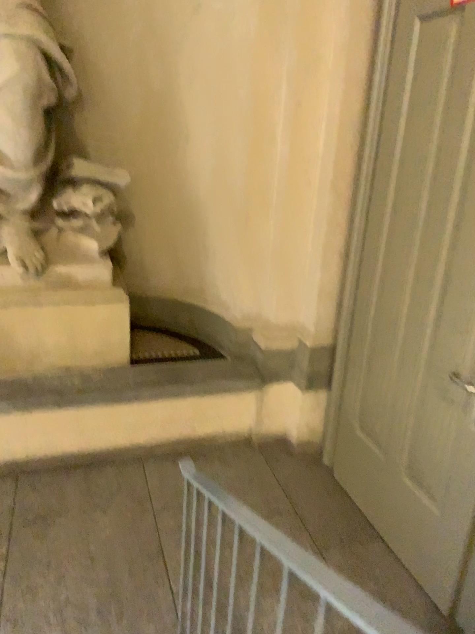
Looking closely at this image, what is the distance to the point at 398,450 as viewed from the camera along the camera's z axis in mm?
2506

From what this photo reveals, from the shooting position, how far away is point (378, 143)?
101 inches

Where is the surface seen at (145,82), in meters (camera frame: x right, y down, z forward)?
(-0.62, -1.57, 3.54)

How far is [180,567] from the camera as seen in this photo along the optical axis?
2.10 meters

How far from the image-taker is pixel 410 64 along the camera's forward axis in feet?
7.57

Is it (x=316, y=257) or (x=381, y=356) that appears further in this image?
(x=316, y=257)

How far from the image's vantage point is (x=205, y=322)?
374 centimetres

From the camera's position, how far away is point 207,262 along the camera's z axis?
3.67 metres

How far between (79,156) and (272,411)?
87.3 inches

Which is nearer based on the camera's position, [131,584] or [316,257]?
[131,584]

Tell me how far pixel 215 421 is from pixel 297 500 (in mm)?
724

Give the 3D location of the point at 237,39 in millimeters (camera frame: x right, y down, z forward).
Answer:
(-6, -1627, 3119)

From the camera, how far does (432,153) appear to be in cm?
219

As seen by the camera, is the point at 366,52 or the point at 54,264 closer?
the point at 366,52

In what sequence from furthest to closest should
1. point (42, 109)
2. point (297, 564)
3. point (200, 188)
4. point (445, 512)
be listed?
point (200, 188) > point (42, 109) > point (445, 512) > point (297, 564)

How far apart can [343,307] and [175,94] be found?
1825 mm

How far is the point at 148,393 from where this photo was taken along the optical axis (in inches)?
122

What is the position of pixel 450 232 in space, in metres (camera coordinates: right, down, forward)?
(0.84, -0.33, 2.10)

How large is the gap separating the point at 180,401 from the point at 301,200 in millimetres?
1395

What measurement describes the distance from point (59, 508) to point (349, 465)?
5.23ft

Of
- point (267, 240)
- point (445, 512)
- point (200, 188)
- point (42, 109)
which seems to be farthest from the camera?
point (200, 188)

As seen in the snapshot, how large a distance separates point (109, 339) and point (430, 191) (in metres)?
1.99

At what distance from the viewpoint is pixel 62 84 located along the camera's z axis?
273 cm
